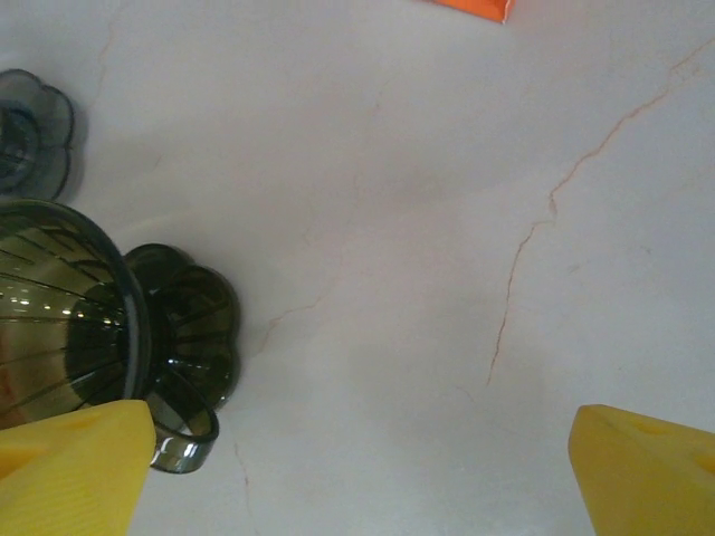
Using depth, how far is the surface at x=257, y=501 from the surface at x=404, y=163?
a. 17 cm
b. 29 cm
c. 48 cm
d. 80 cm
a.
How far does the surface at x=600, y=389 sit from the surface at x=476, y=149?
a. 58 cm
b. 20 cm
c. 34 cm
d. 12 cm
d.
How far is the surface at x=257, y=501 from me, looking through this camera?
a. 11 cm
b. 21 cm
b.
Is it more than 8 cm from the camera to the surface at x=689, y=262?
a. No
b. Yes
b.
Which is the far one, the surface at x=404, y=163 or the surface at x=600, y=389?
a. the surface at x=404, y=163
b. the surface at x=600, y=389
a.
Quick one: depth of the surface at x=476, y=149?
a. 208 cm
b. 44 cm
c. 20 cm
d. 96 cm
c.
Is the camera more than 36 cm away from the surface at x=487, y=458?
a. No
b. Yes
a.
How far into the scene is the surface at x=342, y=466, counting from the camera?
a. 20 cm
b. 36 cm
a.
